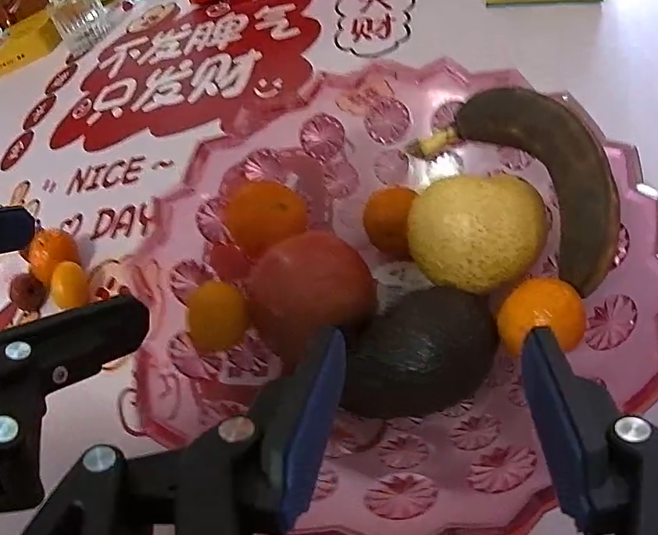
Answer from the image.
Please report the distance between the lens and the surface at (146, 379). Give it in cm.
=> ~21 centimeters
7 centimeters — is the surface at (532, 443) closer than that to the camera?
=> no
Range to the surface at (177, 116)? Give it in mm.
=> ~429 millimeters
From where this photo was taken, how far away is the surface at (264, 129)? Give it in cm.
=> ~29 centimeters
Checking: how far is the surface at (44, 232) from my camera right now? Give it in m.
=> ~0.33 meters
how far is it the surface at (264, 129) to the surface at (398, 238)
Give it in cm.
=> ~11 centimeters
